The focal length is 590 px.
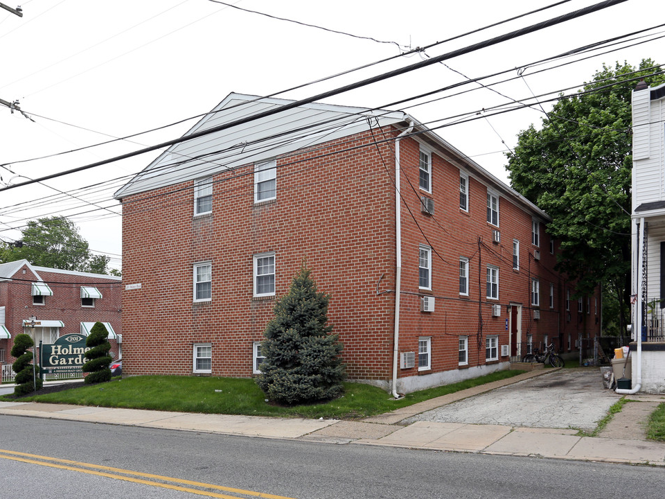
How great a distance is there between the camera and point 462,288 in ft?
67.8

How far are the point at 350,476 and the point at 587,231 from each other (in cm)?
1984

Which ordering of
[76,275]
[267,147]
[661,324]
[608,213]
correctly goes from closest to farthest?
[661,324]
[267,147]
[608,213]
[76,275]

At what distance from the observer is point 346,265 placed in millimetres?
16904

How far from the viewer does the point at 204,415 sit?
14890mm

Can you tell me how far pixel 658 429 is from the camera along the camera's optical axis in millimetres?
10141

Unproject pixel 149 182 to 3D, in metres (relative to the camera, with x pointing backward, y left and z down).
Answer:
(-22.24, 6.82, -2.50)

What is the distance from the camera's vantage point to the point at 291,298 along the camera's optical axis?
15273mm

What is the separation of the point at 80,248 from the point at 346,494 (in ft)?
211

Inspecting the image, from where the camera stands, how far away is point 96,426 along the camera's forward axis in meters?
13.7

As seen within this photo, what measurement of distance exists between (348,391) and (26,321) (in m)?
31.1

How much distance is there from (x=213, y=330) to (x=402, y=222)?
7.52 m

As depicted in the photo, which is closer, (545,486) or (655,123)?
(545,486)

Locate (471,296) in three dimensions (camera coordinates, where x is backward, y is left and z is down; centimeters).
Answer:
(-2106, -493, 166)

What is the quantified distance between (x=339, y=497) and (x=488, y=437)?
16.3 ft

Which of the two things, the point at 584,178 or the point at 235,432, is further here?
the point at 584,178

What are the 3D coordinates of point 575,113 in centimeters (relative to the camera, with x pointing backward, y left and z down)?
(-2599, -1069, -598)

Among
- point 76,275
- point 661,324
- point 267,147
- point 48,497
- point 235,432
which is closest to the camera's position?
point 48,497

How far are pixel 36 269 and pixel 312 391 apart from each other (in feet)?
110

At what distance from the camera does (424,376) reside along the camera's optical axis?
17388 mm

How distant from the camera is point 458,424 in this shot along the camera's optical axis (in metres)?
12.3

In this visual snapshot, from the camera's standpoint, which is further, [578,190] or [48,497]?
[578,190]

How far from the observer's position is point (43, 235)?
62.3m
